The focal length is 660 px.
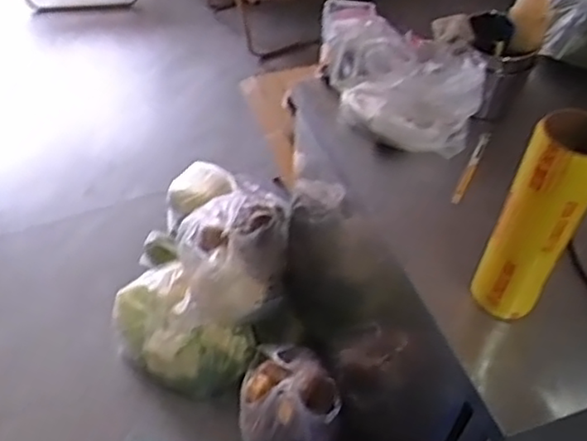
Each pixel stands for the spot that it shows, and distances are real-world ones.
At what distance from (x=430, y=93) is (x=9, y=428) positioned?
1.502m

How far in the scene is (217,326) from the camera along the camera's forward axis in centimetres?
166.8

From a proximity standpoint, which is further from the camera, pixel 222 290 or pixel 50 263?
pixel 50 263

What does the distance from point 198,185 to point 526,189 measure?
1261 mm

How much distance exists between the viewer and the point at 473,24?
1.231 metres

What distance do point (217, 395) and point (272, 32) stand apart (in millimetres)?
1728

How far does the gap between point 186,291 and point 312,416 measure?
0.439 meters

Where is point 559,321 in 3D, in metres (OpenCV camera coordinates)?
(0.386, 0.146, 0.954)

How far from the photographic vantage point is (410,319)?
4.948ft

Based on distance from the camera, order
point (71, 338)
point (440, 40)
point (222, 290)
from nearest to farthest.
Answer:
point (440, 40) < point (222, 290) < point (71, 338)

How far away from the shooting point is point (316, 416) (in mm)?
1503

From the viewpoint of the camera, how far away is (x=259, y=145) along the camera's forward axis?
2.222 metres

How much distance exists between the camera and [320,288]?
1730 mm

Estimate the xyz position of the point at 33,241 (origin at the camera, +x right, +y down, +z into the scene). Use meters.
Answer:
(-0.803, 0.065, 2.023)

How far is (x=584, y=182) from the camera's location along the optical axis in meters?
0.766

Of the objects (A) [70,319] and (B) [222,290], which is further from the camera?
(A) [70,319]

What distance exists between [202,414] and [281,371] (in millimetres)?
559

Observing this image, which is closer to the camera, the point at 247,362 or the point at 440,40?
the point at 440,40

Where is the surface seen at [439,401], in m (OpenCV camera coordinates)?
(0.340, 0.423, 1.534)

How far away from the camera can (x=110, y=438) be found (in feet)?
6.238

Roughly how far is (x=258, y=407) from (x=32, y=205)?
1099 mm

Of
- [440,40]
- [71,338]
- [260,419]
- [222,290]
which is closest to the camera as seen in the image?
[440,40]

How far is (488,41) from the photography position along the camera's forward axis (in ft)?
3.924
